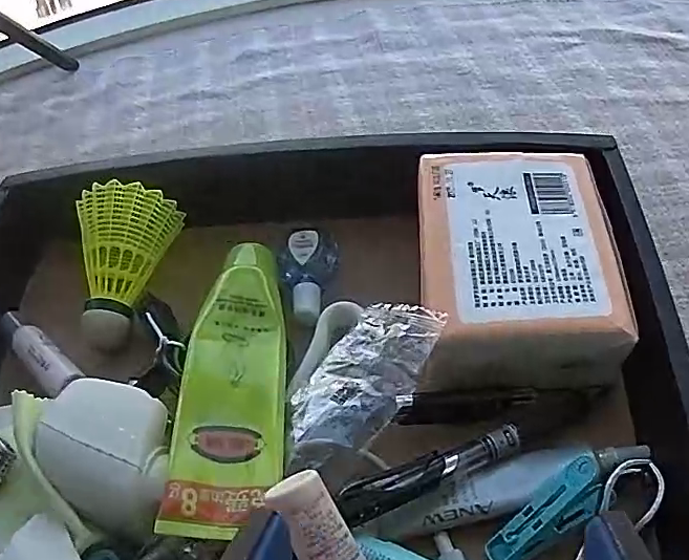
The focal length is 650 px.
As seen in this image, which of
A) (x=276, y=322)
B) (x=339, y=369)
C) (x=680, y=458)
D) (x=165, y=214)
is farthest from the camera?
(x=165, y=214)

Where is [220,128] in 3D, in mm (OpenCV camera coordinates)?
(-84, -102, 423)

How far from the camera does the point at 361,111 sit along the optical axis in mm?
417

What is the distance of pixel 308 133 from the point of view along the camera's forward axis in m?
0.408

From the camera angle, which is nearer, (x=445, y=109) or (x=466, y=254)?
(x=466, y=254)

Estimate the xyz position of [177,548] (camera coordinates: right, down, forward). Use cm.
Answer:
(-6.2, 9.3, 21.0)

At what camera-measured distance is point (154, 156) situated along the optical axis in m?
0.333

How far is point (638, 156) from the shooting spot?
37.0cm

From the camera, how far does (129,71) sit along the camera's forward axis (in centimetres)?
49.2

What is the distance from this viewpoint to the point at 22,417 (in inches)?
9.20

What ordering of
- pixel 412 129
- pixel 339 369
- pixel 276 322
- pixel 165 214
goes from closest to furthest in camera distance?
pixel 339 369 → pixel 276 322 → pixel 165 214 → pixel 412 129

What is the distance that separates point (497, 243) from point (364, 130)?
6.57 inches

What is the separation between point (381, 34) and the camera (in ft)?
1.589

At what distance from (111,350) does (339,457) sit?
0.457ft

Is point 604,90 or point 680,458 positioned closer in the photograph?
point 680,458

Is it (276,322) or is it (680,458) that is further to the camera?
(276,322)

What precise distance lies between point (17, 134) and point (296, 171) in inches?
10.97

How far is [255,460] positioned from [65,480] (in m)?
0.074

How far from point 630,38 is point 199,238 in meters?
0.371

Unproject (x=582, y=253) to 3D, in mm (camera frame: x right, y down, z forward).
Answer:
(99, -13, 258)

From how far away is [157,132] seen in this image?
16.96 inches

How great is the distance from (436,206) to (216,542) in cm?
16.8

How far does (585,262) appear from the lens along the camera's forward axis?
0.838 feet
